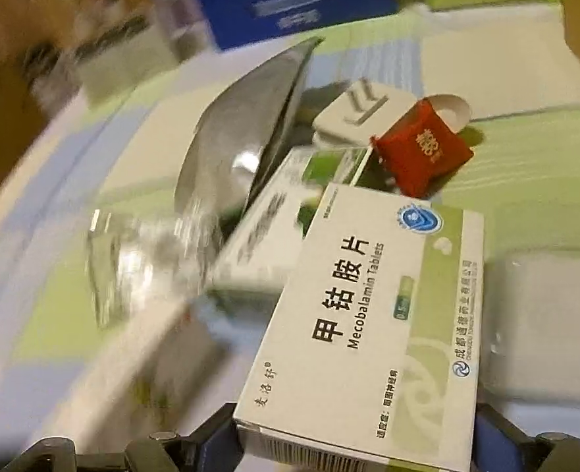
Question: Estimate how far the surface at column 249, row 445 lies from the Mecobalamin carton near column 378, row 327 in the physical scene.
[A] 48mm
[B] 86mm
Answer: [A] 48mm

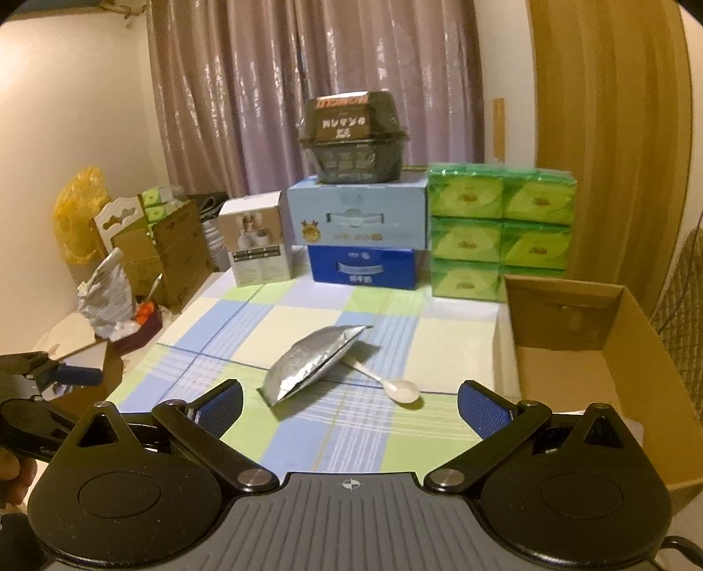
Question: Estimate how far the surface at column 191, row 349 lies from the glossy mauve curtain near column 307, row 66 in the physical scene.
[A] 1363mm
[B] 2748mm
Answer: [A] 1363mm

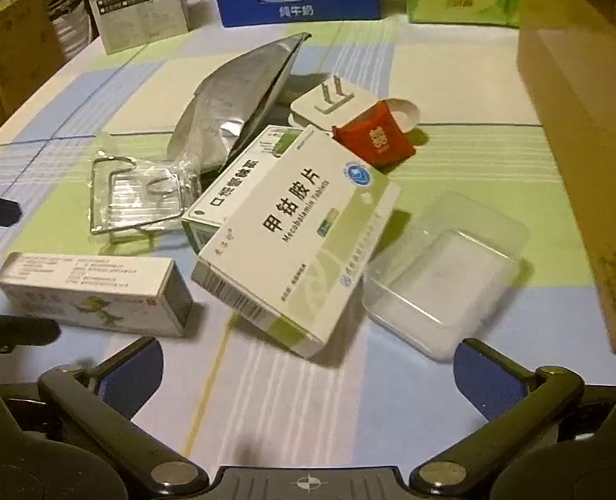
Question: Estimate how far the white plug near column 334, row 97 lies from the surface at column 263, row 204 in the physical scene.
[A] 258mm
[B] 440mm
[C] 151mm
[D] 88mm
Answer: [C] 151mm

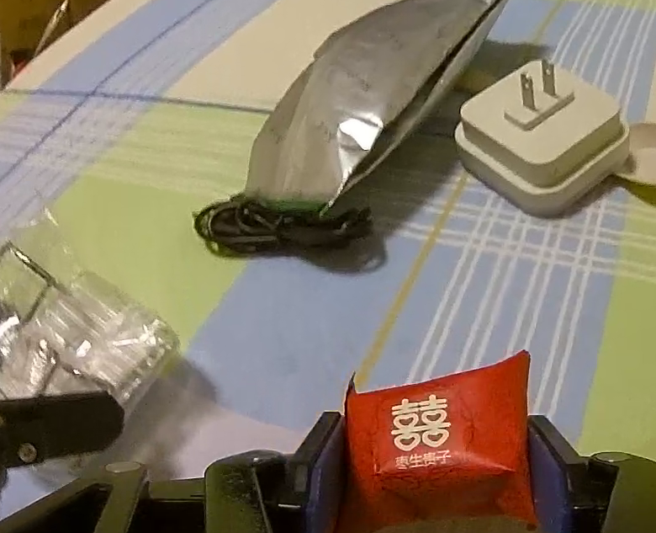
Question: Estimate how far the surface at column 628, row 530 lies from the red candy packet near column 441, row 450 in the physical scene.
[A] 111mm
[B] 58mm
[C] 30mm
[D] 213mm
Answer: [B] 58mm

